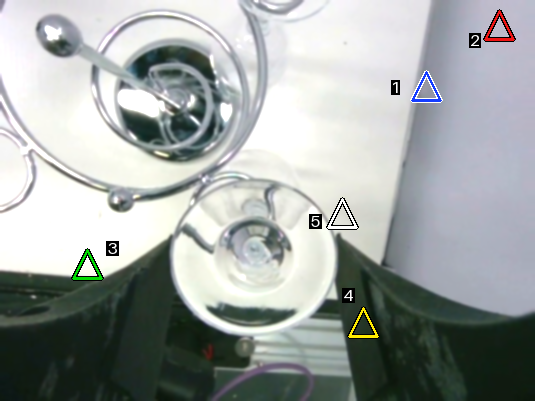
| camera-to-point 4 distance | 10 cm |
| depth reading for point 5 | 45 cm |
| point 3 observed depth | 43 cm |
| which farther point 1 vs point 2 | point 1 |
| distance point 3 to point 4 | 42 cm |
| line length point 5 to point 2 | 27 cm |
